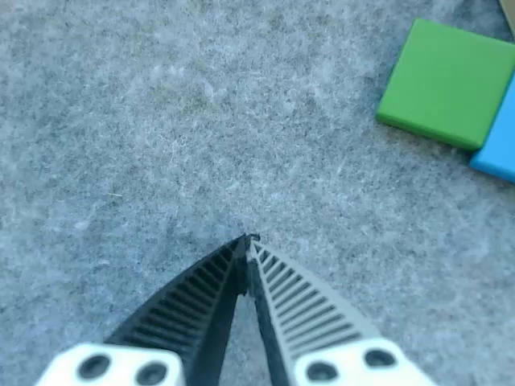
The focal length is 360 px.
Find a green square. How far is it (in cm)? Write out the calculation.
Pixel: (447, 84)
Edge pixels: (429, 137), (465, 30)
Apparent span = √((465 - 429)² + (137 - 30)²) = 113 px
Physical span ≈ 3.6 cm
Depth = focal length × physical span / apparent span = 360 × 3.6 / 113 = 11.5 cm
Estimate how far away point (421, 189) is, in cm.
12.7
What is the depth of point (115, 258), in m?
0.140
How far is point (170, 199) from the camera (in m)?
0.139
